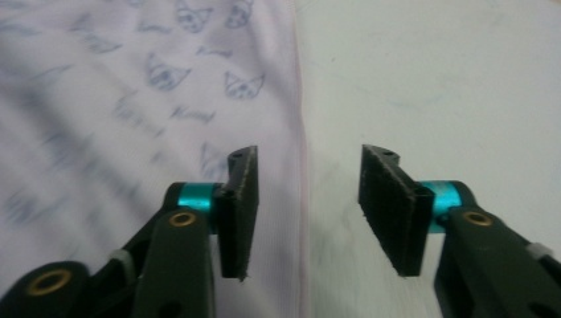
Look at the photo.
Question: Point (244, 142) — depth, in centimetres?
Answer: 16.3 centimetres

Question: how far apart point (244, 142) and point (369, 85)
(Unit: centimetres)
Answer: 9.1 centimetres

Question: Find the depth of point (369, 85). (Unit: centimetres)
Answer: 18.7 centimetres

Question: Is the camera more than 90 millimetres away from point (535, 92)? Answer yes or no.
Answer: yes

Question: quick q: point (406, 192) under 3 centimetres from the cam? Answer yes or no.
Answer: no

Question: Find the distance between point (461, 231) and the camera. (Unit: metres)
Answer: 0.065 metres

